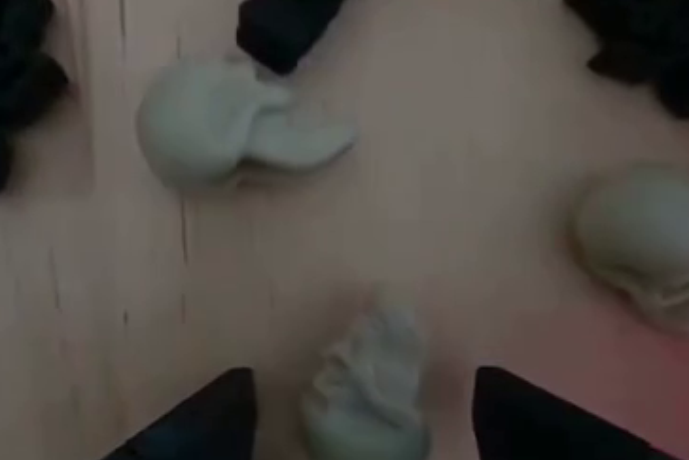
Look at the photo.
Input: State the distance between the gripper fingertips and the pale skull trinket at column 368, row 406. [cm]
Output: 0.9 cm
